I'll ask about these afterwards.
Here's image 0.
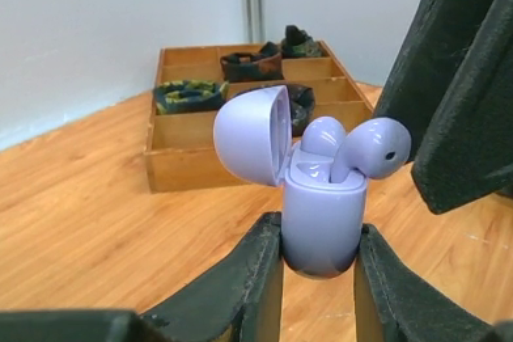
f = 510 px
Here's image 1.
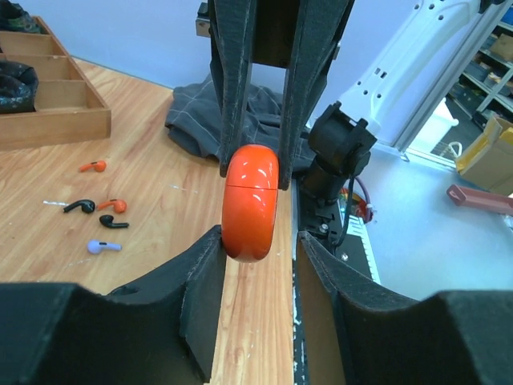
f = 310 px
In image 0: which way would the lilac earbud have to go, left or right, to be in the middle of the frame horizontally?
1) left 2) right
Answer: 1
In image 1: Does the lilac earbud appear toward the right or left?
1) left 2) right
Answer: 1
